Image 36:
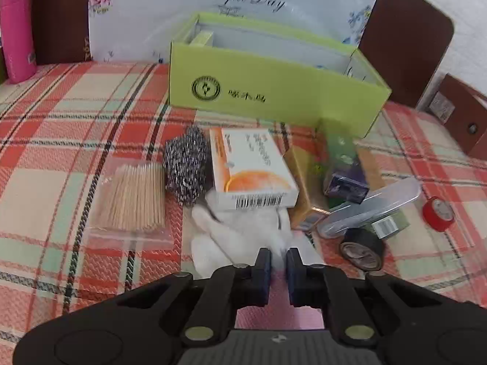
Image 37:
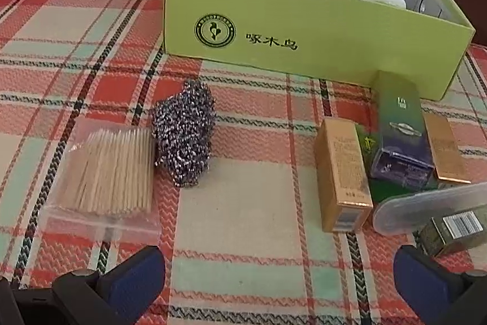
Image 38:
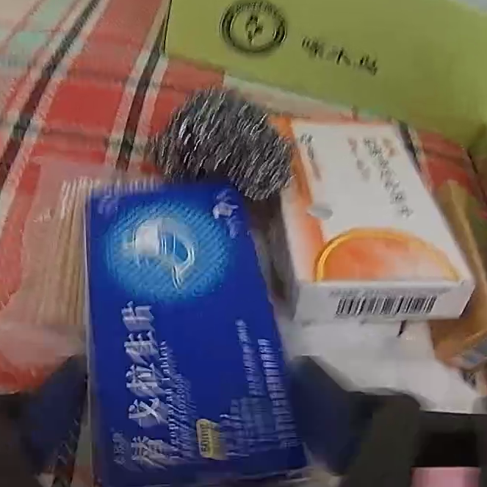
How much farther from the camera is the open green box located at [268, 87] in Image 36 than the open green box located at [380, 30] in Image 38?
4.4cm
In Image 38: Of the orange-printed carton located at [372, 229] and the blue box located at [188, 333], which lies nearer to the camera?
the blue box
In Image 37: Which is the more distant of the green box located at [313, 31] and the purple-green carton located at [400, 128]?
the green box
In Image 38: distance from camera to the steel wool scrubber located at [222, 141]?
20.3cm
